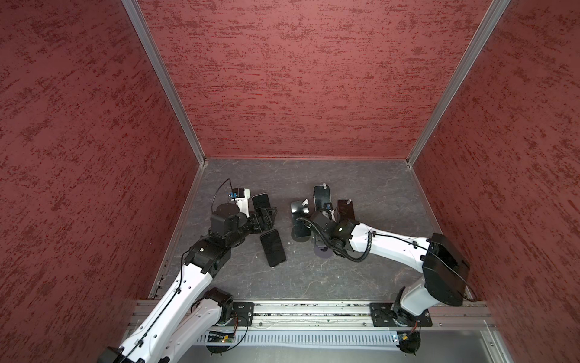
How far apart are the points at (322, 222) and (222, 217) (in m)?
0.29
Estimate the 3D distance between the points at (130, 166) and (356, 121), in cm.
94.1
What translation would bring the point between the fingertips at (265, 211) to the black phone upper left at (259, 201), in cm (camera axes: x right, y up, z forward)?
-5.2, 2.0, 15.9
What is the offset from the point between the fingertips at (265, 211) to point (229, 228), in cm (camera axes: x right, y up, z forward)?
-6.5, -1.5, -19.4
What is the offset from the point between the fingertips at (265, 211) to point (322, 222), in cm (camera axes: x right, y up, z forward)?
18.3, -1.8, -9.1
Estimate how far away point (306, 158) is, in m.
1.27
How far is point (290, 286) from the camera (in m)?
0.82
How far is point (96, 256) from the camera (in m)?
0.61
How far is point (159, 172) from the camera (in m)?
0.89
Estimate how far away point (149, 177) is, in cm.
83.0
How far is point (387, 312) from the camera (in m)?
0.76
